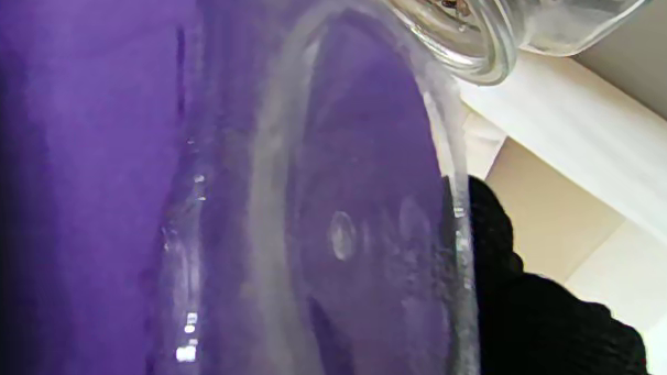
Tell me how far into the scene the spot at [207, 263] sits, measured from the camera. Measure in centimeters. ~5.6 cm.
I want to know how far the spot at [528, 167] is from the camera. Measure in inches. ~18.1 in.
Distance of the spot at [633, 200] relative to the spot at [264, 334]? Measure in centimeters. ~41.5 cm.
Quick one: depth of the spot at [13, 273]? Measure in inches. ~2.3 in.
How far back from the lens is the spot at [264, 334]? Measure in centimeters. ~6.1 cm.
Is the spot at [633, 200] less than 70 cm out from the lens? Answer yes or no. Yes.
